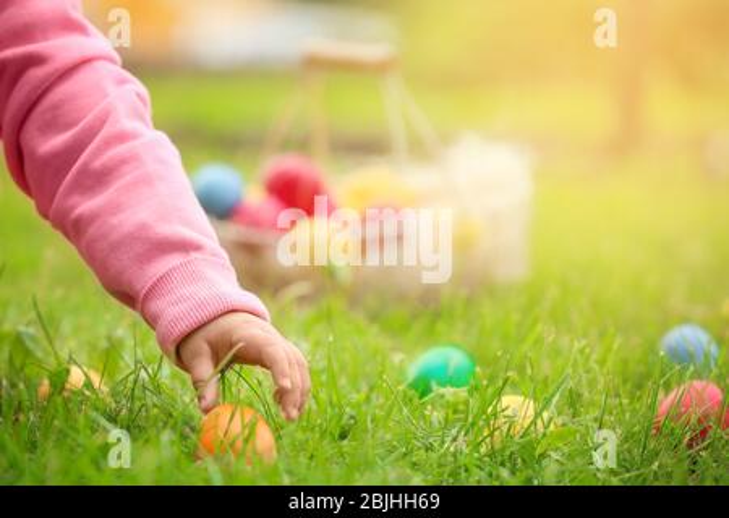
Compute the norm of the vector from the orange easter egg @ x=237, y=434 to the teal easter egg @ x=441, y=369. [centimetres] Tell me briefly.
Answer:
They're about 26.2 cm apart.
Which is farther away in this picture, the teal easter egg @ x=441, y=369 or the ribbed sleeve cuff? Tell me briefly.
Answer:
The teal easter egg is further away.
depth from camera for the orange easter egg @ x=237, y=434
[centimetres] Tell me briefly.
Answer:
It's 96.7 cm away.
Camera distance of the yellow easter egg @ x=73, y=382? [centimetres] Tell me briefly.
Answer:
Approximately 111.1 cm.
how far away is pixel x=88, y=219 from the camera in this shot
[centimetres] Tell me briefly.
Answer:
98.8 cm.
